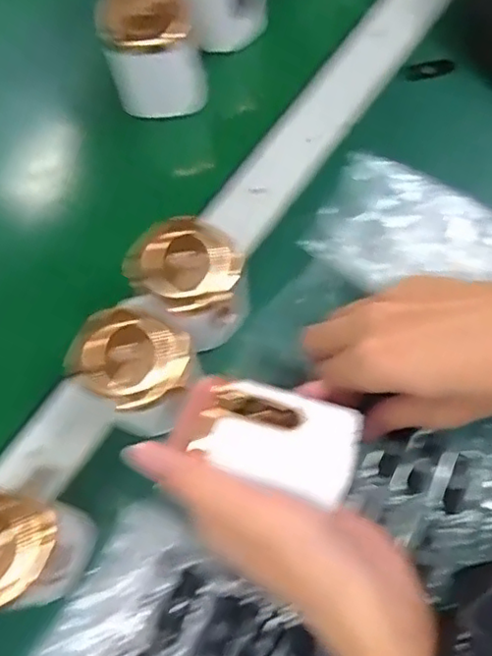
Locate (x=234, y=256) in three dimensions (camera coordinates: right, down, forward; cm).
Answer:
(-0.7, -4.2, 38.4)

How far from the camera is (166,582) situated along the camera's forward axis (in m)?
0.338

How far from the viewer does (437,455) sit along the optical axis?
388 mm

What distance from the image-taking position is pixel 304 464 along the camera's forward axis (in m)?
0.291

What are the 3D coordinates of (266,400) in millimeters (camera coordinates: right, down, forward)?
(10, 35, 304)

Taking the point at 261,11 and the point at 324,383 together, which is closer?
the point at 324,383

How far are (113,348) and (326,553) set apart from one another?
156 mm

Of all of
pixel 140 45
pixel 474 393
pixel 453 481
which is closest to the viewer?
pixel 474 393

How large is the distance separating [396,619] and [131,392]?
17.3 centimetres

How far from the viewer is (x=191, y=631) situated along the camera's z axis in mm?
324

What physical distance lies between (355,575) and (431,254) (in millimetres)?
211

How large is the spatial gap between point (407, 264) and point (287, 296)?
0.080 m

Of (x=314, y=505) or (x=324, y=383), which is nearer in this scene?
(x=314, y=505)

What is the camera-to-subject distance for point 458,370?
12.45 inches

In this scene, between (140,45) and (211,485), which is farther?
(140,45)

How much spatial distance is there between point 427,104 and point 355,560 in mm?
356

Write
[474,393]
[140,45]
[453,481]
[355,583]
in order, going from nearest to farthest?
[355,583]
[474,393]
[453,481]
[140,45]

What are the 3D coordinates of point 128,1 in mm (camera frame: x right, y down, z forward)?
(-82, -228, 466)

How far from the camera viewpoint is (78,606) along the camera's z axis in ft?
1.131

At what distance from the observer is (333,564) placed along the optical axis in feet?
0.899

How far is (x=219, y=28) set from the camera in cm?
50.4

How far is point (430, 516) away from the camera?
1.210ft

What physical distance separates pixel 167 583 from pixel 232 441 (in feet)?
0.336
